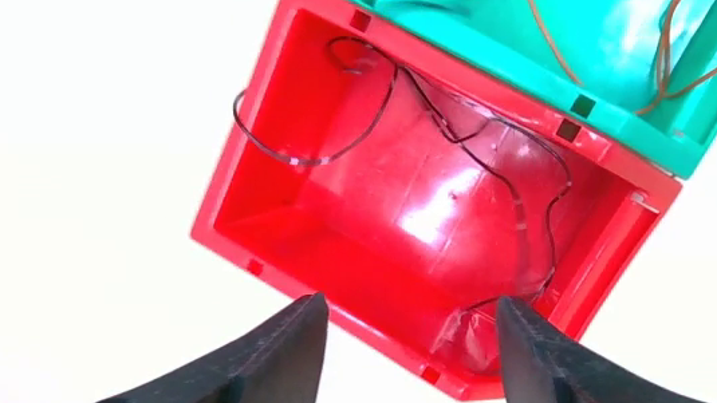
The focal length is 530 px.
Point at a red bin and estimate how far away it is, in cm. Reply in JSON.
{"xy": [442, 216], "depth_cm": 28.6}
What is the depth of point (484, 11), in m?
0.259
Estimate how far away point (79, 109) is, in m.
0.326
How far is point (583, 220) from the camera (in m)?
0.269
